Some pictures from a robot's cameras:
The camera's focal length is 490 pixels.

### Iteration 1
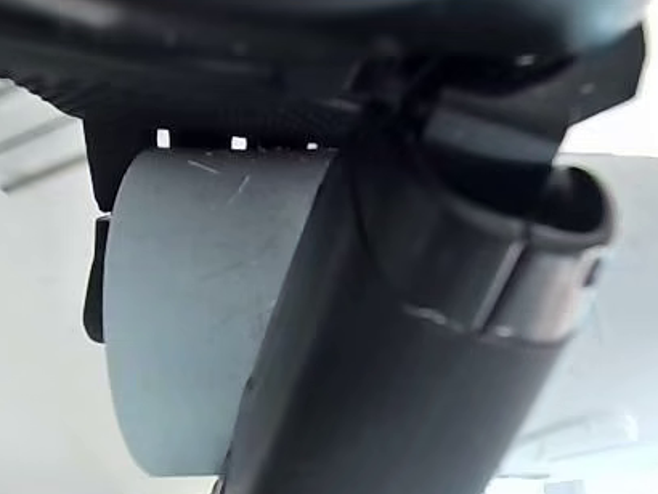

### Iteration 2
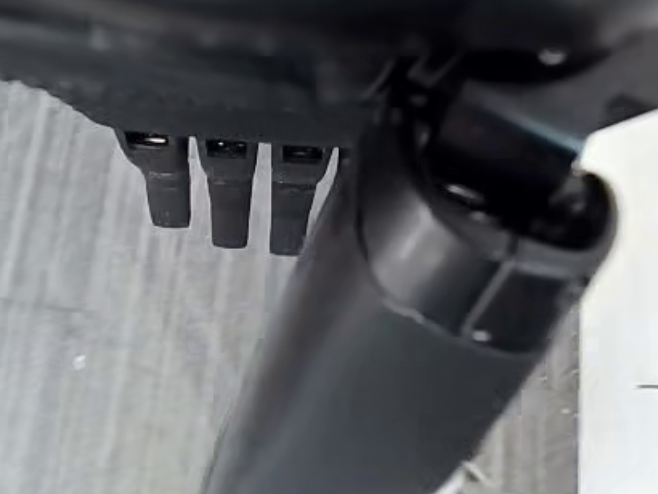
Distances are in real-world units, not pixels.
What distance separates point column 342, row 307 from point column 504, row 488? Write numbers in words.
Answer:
Sixty-eight centimetres.
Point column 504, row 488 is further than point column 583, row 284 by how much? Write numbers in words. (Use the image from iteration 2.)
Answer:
Fifty-seven centimetres.
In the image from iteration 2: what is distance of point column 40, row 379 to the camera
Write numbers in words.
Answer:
Sixty centimetres.
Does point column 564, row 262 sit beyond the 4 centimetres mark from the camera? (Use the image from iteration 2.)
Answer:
Yes.
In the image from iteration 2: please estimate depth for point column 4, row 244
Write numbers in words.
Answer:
Sixty-three centimetres.
